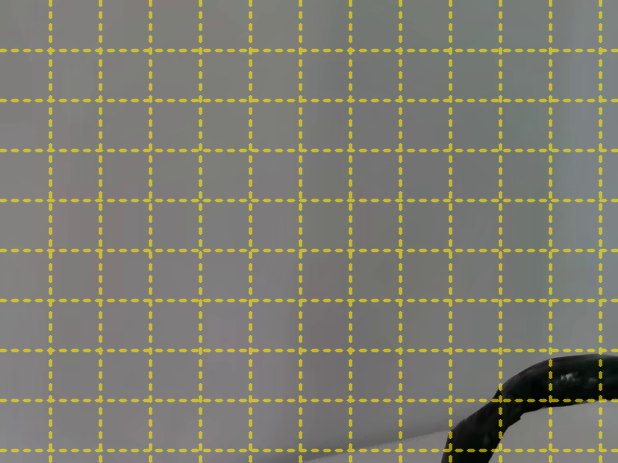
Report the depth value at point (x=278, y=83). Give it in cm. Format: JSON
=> {"answer_cm": 41.7}
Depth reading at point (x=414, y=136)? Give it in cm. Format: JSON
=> {"answer_cm": 48.6}
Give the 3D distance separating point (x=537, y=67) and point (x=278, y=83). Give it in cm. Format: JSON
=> {"answer_cm": 25.8}
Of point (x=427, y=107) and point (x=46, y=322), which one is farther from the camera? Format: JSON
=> {"answer": "point (x=427, y=107)"}
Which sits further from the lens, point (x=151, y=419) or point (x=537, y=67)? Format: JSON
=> {"answer": "point (x=537, y=67)"}
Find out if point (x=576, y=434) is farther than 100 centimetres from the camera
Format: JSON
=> {"answer": false}
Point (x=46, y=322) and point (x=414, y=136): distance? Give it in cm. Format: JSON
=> {"answer_cm": 30.9}
